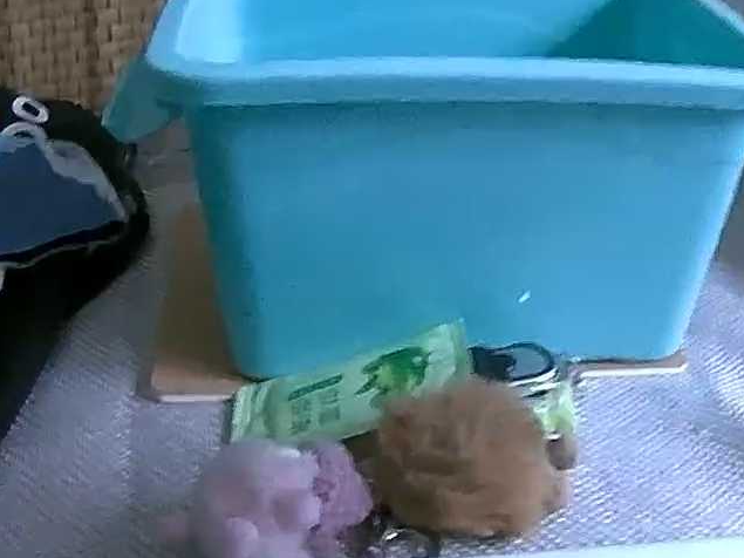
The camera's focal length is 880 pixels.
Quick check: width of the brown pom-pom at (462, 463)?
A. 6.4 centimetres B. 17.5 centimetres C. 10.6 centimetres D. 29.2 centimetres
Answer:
A
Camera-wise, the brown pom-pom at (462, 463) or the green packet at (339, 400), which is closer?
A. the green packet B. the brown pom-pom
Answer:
B
